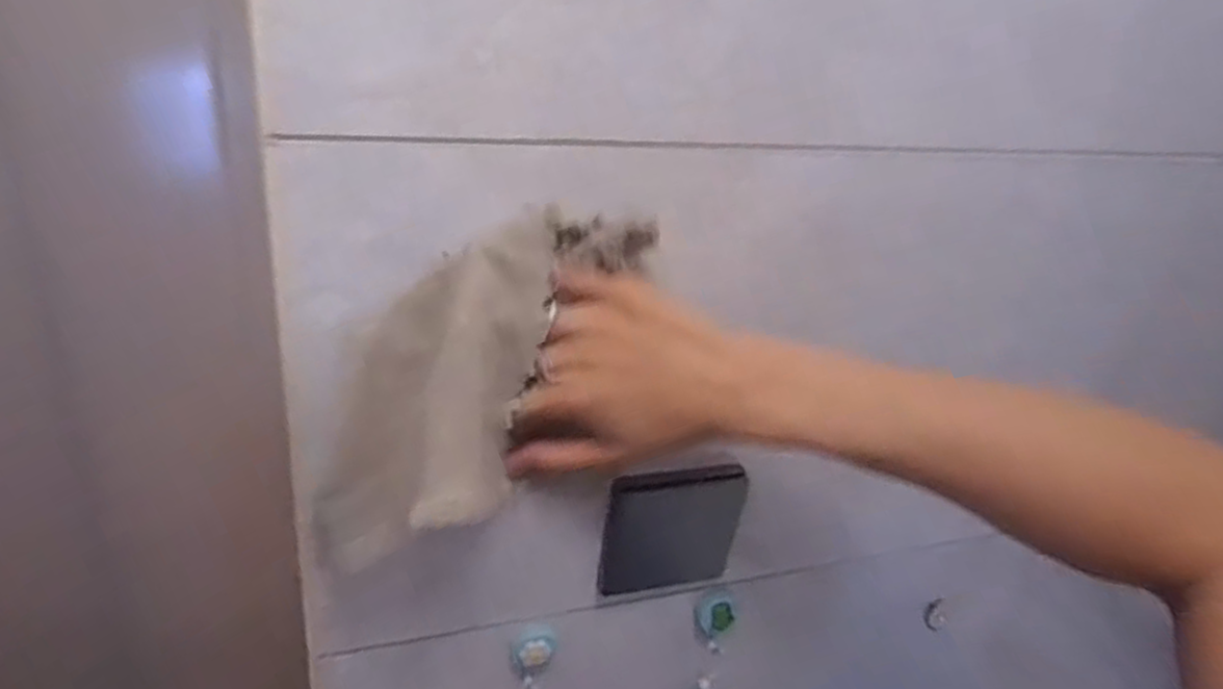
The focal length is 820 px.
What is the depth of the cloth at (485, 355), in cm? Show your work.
Edge pixels: (557, 206), (344, 573)
True size ≈ 19.9 cm
Size in the image = √((557 - 344)² + (573 - 206)²) = 424 px
Distance = focal length · true size / size in the image = 820 · 19.9 / 424 = 38.5 cm
